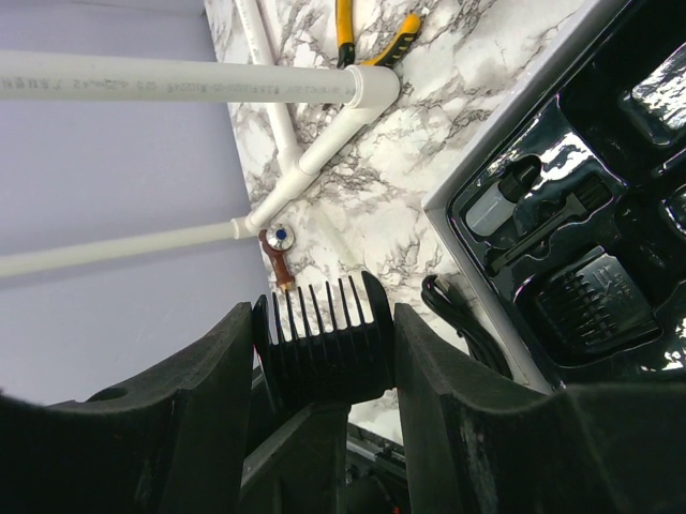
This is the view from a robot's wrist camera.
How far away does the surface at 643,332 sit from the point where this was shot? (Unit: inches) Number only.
7.6
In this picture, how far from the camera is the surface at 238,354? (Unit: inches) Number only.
4.1
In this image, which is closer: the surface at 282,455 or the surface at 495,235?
surface at 282,455
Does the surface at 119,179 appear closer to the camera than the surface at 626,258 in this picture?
nope
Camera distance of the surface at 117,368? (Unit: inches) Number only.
25.3
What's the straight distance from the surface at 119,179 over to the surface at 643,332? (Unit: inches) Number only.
27.9
